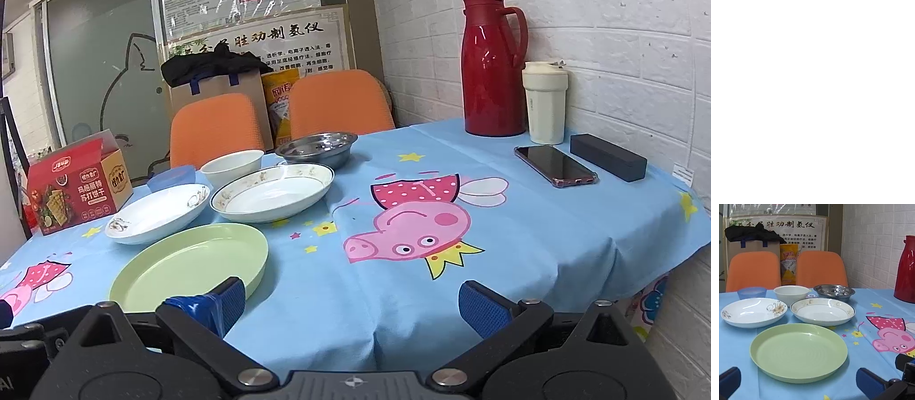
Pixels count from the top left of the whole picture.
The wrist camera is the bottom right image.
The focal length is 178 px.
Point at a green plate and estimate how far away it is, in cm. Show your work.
Location: (798, 352)
Opposite edges: (749, 353), (847, 353)
Size in pixels = 847 − 749 = 98 px
Real size ≈ 17.7 cm
Depth = focal length × real size / size in pixels = 178 × 17.7 / 98 = 32.1 cm
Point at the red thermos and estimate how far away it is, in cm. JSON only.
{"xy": [912, 270], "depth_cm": 60.9}
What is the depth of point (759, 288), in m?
0.609
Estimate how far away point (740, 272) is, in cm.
107.0
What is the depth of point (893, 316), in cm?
51.3
